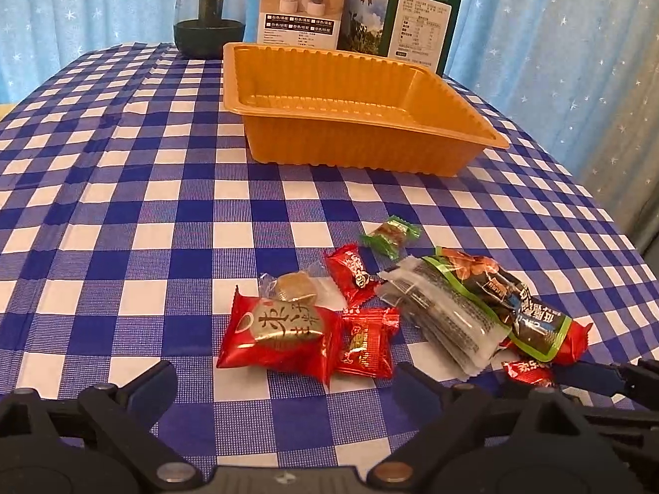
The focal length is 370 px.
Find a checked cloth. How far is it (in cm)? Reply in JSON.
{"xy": [92, 247], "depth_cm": 23.5}
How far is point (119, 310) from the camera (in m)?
0.204
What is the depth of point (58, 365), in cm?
17.3
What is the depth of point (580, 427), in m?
0.062
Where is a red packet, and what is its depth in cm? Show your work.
Pixel: (276, 335)
Edges: (275, 369), (290, 302)
Span in the image = sqrt((290 - 275)^2 + (369 - 302)^2) = 69 px
Actual span ≈ 3.4 cm
Depth = focal length * actual span / span in the image = 370 * 3.4 / 69 = 18.2 cm
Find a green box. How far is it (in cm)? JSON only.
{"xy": [400, 15], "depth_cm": 42.7}
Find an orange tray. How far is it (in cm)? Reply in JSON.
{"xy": [318, 120], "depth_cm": 27.7}
